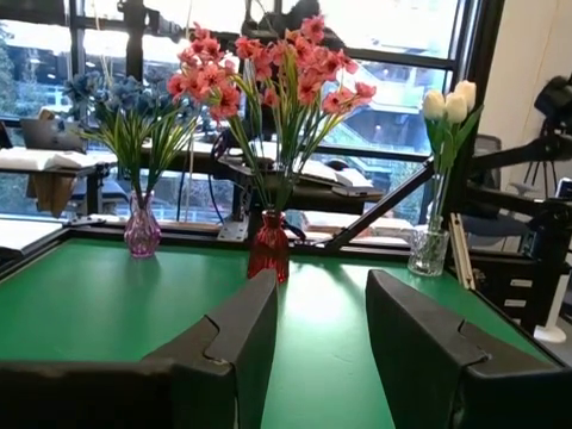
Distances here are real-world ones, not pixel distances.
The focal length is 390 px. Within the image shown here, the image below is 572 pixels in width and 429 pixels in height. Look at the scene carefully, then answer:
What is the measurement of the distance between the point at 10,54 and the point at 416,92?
11.320ft

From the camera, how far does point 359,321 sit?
1.711ft

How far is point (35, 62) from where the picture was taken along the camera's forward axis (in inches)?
124.16

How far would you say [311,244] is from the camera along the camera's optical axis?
0.755m

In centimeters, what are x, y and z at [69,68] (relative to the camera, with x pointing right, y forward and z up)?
(-178.7, 318.8, 120.5)

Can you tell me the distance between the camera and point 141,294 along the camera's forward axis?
53.5 centimetres

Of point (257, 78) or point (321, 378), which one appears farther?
point (257, 78)

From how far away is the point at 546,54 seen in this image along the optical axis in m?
3.024

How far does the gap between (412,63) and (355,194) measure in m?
2.867

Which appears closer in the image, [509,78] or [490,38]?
[490,38]

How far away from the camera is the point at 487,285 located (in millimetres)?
783

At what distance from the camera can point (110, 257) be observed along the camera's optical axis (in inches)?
25.61

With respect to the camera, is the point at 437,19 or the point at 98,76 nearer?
the point at 98,76

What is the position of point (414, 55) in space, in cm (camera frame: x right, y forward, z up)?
(115.6, 346.8, 143.5)

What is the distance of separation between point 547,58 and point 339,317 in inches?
137.56

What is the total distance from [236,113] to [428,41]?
3.580 meters

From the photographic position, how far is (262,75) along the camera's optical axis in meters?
0.492

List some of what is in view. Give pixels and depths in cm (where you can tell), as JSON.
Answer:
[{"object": "purple-tinted vase", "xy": [141, 227], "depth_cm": 65.8}, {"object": "transparent vase", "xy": [427, 249]}, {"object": "red vase", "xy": [269, 248], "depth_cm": 60.0}]
